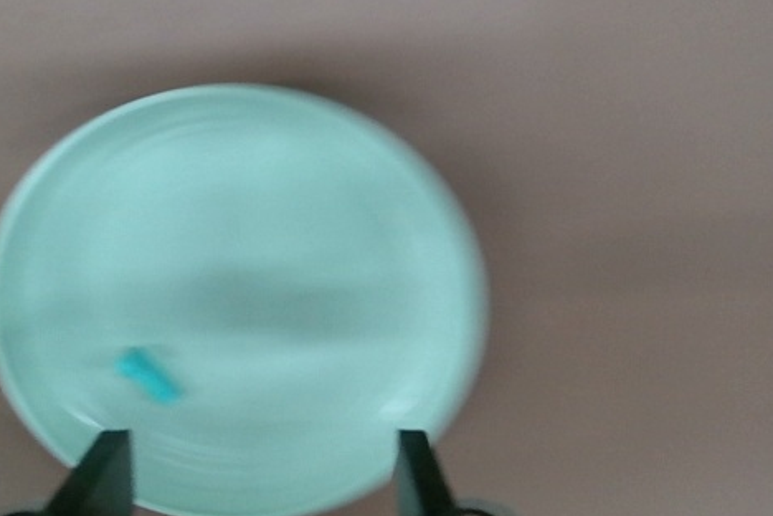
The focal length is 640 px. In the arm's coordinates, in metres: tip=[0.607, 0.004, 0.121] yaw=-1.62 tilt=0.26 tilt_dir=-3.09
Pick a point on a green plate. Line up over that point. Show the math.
Green plate: at (230, 273)
Where the gripper would land: (272, 265)
Gap right in the picture ≈ -0.019 m
Gap up in the picture ≈ -0.004 m
Picture right, in the arm's axes = (cos(yaw), sin(yaw)) = (cos(-1.62), sin(-1.62)) = (-0.049, -0.999)
Picture up, in the arm's axes = (-sin(yaw), cos(yaw)) = (0.999, -0.049)
Move = gap right × picture right + gap up × picture up = -0.019 × (-0.049, -0.999) + (-0.004) × (0.999, -0.049) = (-0.003, 0.019) m
New position = tip + move = (0.607, 0.004) + (-0.003, 0.019) = (0.604, 0.023) m
Length of the move = √((-0.003)² + 0.019²) = 0.019 m
Lined up to begin with (within 0.02 m)? 0.019 < 0.02, so yes
